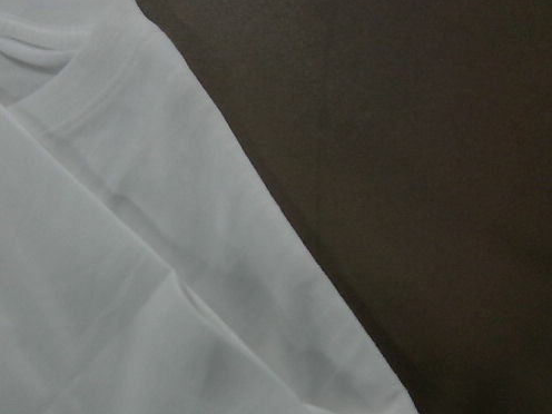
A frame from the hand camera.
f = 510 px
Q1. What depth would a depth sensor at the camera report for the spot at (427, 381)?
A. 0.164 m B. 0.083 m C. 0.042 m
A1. A.

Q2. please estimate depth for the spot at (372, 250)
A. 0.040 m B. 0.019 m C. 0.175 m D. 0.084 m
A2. C.

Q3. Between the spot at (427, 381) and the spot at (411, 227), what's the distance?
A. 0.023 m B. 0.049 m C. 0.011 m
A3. B.

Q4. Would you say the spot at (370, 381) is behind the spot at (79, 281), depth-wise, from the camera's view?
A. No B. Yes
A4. A.

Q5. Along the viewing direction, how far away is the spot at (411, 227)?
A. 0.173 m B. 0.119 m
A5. A.

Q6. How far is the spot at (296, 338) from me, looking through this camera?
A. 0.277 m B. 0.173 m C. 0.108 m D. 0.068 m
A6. B.

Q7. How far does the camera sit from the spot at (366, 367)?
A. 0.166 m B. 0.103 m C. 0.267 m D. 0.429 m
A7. A.

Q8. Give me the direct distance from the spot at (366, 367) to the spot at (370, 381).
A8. 0.004 m

